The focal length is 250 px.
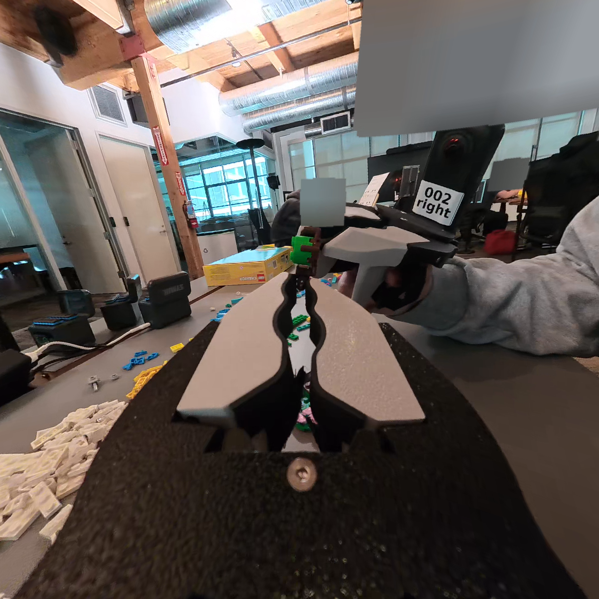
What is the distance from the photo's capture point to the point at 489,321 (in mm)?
259

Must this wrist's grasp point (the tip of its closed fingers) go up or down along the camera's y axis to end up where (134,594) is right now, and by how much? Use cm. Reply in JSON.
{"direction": "down", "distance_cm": 5.3}

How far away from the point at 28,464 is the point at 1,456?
3.9cm

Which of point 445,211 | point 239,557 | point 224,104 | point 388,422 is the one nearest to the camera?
point 239,557

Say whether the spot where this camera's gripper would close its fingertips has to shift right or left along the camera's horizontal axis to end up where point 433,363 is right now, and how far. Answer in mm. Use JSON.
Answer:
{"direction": "right", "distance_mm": 138}

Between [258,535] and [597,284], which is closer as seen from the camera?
[258,535]

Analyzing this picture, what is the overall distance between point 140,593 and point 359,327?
79 millimetres

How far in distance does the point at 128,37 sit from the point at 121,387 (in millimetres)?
4499

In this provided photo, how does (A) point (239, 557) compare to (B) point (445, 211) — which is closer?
(A) point (239, 557)

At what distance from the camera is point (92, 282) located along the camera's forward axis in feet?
14.27

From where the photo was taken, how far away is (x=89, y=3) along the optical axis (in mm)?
2456

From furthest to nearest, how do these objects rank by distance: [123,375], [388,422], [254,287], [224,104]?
[224,104] → [254,287] → [123,375] → [388,422]

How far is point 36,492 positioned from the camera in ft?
0.54

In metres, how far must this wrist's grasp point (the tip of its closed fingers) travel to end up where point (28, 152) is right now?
4.97

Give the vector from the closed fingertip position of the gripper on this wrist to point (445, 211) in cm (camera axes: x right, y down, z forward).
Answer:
(12.9, -6.7, 7.8)

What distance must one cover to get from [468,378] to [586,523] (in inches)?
4.49

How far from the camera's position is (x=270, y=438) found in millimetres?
175

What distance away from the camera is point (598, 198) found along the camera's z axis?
256 millimetres

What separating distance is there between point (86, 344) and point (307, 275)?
1.400ft

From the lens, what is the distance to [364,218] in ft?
0.62

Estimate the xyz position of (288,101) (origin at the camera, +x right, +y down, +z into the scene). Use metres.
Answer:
(-0.189, -3.489, 4.423)

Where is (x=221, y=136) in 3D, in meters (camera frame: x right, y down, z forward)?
(-1.446, -3.023, 4.669)

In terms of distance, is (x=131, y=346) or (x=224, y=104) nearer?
(x=131, y=346)

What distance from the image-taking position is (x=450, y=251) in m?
0.18

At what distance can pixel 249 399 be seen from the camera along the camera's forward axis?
0.219 feet

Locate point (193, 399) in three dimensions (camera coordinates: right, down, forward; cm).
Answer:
(-2.8, 2.6, 6.7)

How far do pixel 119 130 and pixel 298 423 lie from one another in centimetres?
562.8
